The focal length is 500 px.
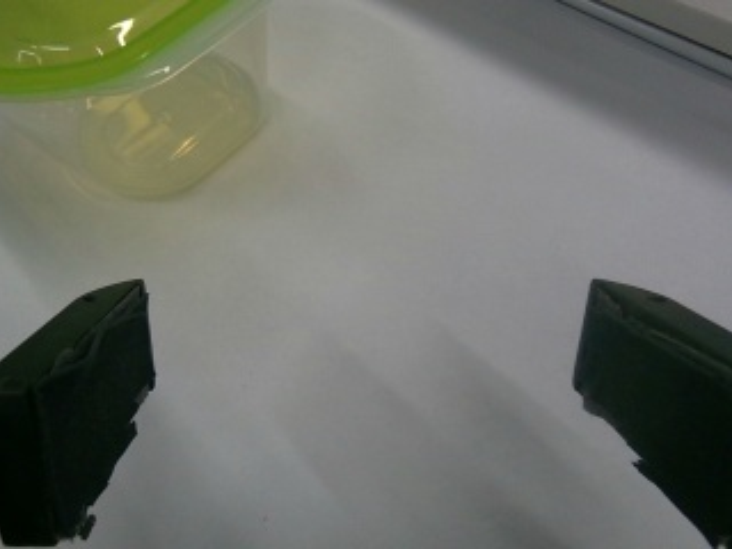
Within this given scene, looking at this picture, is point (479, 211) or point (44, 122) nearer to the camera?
point (479, 211)

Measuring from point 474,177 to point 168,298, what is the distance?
10.3 cm

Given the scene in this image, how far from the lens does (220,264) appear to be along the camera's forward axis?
14.9 cm

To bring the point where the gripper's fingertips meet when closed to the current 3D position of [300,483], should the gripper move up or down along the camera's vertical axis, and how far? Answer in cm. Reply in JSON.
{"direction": "down", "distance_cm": 4.4}

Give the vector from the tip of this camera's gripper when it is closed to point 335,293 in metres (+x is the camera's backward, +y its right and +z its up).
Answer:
(-0.031, -0.007, 0.001)

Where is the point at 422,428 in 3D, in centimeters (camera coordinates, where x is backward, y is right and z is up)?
(-12.6, 1.4, -3.8)

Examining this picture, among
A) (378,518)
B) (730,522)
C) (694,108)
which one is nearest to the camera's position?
(730,522)

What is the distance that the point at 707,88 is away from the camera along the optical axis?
176 mm

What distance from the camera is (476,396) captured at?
129 mm

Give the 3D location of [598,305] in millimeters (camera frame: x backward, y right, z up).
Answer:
(-87, 38, -5)

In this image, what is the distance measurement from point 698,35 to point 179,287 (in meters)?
0.19

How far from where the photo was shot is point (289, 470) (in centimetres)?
12.1

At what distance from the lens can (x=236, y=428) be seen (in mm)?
126

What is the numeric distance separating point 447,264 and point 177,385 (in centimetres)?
8.3

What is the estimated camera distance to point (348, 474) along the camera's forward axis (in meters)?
0.12

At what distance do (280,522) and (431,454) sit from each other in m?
0.04

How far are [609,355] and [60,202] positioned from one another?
0.555ft

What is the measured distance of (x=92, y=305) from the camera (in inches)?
3.00

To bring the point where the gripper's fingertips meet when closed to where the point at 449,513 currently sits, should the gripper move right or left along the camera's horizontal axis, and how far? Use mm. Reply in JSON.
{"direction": "right", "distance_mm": 21}

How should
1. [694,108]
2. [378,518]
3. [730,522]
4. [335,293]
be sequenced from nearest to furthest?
[730,522] < [378,518] < [335,293] < [694,108]

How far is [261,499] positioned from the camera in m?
0.12

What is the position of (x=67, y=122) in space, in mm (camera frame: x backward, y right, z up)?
(-181, -115, 59)

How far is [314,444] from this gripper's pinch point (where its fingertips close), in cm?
4.0

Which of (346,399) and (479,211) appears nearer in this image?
(346,399)

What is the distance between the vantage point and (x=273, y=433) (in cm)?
12.5

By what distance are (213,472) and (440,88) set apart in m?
0.15

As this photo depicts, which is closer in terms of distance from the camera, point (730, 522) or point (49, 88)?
point (730, 522)
